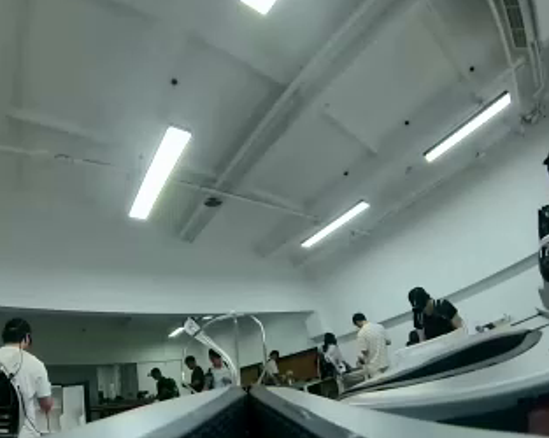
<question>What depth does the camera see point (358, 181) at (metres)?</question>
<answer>4.080</answer>
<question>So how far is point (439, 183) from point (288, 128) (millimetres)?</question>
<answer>2894</answer>
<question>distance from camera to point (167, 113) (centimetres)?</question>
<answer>272.0</answer>
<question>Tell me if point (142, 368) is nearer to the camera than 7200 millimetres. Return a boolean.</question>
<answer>True</answer>
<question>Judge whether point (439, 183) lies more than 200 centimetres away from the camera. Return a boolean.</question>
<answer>True</answer>
